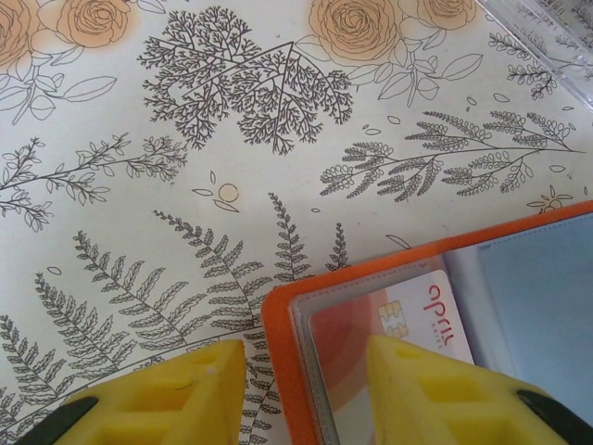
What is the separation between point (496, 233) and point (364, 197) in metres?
0.051

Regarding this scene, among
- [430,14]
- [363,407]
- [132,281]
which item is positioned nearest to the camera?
[363,407]

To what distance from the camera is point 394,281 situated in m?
0.121

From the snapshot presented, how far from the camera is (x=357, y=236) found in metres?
0.138

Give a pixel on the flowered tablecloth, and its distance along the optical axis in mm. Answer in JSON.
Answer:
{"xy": [185, 138], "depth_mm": 139}

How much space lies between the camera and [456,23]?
0.154 metres

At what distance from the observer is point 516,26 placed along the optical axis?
155 millimetres

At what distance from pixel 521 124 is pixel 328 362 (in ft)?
0.409

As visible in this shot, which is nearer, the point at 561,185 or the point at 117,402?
the point at 117,402

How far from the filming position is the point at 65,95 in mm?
138

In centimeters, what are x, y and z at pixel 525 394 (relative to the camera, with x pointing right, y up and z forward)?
(3.9, -2.9, 6.1)

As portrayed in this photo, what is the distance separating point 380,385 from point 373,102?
10.9 cm

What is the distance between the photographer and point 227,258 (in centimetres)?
13.4

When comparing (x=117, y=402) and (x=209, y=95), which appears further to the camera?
(x=209, y=95)

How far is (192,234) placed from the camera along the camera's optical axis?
134mm

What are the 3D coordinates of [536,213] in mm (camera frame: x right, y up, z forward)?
(95, 4, 144)

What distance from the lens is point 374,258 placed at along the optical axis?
0.137m

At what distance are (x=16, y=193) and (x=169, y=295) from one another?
0.224ft
